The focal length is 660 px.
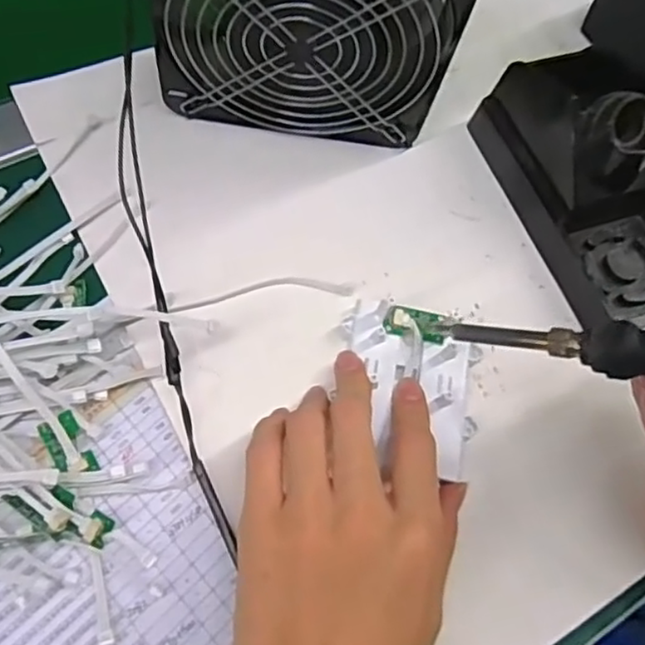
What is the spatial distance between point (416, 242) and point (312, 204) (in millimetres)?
65

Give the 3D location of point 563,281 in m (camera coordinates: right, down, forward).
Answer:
(0.129, -0.023, 0.361)

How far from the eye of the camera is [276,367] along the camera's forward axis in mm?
327

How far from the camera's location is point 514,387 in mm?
339

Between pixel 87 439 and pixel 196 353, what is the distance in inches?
2.49

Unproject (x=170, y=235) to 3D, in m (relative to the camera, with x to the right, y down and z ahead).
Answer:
(-0.084, -0.048, 0.355)

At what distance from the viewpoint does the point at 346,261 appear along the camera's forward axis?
366 millimetres

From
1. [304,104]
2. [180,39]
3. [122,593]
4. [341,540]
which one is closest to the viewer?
[341,540]

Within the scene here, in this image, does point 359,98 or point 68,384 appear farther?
point 359,98

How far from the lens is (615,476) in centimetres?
32.4

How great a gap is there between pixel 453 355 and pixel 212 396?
11.9cm

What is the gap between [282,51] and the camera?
31.9 centimetres

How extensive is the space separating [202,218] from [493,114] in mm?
180

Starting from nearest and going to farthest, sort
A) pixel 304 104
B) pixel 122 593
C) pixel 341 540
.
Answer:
1. pixel 341 540
2. pixel 122 593
3. pixel 304 104

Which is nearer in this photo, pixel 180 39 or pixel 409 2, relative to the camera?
pixel 409 2

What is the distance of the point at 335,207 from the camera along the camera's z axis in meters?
0.382

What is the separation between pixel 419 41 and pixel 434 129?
0.329 ft

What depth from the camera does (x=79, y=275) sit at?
0.332 meters

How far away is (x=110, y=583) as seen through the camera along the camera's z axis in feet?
0.925

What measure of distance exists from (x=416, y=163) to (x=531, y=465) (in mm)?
181

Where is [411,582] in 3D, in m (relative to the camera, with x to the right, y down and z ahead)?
(0.031, 0.092, 0.246)

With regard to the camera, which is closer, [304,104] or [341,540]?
[341,540]

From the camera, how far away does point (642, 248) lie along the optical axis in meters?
0.372
